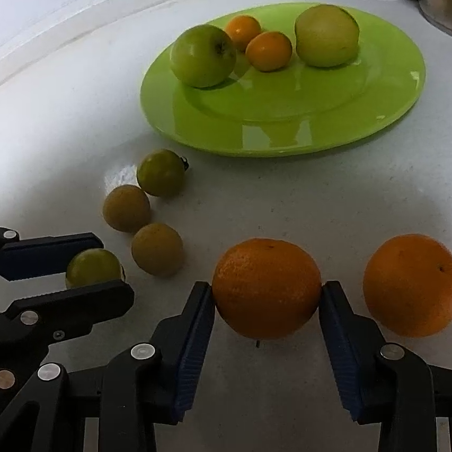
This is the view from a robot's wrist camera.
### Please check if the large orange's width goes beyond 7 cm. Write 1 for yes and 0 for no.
0

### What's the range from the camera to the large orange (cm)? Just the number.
10.5

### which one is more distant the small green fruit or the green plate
green plate

